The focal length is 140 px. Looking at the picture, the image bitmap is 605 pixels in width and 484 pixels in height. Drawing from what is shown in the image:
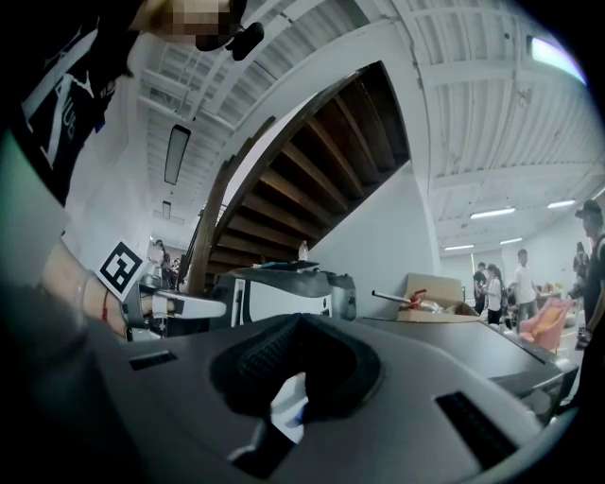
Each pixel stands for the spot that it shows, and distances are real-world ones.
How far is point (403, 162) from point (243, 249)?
7.385 feet

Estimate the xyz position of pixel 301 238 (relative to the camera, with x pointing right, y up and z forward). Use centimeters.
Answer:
(-3.4, 6.6, 200.4)

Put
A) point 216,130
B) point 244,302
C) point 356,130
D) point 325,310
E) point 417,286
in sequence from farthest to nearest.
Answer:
1. point 216,130
2. point 417,286
3. point 356,130
4. point 325,310
5. point 244,302

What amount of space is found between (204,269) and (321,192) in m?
1.458

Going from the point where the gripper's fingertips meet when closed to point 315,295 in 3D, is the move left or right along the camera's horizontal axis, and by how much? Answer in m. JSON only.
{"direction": "right", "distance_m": 0.063}

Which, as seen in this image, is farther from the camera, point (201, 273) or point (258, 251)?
point (258, 251)

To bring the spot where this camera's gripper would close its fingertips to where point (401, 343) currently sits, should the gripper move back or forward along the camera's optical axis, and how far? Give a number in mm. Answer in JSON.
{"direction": "back", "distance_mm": 48}

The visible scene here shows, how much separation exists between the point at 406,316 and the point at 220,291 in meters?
1.086

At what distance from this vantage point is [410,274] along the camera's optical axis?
1284 mm

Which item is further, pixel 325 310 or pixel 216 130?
pixel 216 130

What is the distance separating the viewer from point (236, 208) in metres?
1.171

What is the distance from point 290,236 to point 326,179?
85.2 centimetres

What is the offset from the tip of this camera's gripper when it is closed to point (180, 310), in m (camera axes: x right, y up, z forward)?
(-0.152, -0.033, 0.033)

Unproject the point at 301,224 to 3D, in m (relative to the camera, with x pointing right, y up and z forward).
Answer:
(-0.029, 0.229, 1.722)

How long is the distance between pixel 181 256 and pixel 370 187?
3.718 m

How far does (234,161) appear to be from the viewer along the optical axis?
1.352 metres

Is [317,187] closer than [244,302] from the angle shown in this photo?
No

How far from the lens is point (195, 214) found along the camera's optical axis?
3175 mm

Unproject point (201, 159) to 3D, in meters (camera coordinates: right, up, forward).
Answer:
(-1.546, 1.281, 1.719)

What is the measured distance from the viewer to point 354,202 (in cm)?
178.3

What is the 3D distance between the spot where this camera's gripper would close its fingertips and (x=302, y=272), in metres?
0.596

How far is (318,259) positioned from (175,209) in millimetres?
4088

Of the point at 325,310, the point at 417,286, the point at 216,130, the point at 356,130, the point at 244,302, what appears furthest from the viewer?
the point at 216,130

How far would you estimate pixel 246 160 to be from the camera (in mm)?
1236

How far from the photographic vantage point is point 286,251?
81.24 inches

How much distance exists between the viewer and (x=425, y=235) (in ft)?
4.237

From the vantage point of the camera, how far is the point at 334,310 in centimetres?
107.4
